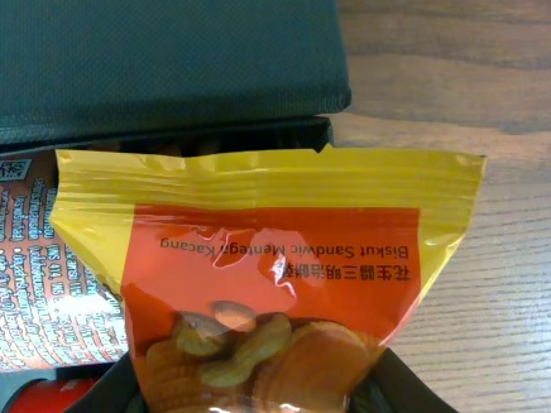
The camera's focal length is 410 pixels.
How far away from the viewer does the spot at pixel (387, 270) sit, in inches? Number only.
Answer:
2.6
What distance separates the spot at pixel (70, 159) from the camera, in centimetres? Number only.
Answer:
6.6
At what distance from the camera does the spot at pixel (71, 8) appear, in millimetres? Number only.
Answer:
75
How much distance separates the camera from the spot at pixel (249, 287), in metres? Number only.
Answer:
0.065
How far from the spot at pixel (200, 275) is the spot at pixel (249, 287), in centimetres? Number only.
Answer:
0.8
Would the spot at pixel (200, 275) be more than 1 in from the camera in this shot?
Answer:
yes
